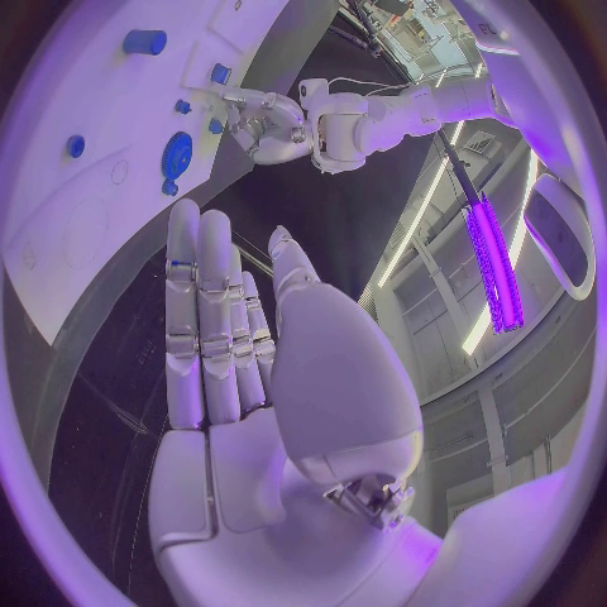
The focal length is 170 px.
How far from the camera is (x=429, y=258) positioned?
6.704 ft

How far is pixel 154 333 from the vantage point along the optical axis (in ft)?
1.963

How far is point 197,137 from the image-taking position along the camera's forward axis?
0.207 metres

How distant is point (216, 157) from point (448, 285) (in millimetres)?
2629

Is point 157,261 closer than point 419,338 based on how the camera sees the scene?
Yes

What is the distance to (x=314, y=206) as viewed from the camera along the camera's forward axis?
114.8 cm

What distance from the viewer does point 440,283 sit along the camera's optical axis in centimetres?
183.5

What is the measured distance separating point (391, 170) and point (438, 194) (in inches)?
94.57

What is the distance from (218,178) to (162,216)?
22.8cm

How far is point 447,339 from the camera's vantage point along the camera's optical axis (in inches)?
79.35

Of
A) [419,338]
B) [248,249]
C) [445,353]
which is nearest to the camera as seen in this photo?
[248,249]

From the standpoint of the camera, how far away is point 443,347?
2.034m

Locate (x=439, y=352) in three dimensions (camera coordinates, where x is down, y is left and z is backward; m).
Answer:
(0.614, -2.207, -2.067)

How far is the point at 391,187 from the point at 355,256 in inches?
21.88

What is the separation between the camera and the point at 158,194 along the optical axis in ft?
0.621

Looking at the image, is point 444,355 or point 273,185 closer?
point 273,185

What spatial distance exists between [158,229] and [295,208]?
1.024m

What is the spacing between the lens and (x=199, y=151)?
0.776 feet

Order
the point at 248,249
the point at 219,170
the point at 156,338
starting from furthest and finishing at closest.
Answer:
1. the point at 248,249
2. the point at 156,338
3. the point at 219,170

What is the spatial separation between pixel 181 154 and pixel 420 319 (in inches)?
126.57

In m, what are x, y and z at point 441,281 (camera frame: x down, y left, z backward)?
(-0.237, -1.973, -1.829)

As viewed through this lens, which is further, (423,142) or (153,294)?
(423,142)

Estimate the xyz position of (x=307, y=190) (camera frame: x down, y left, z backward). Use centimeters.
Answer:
(-63.4, -7.3, -109.7)
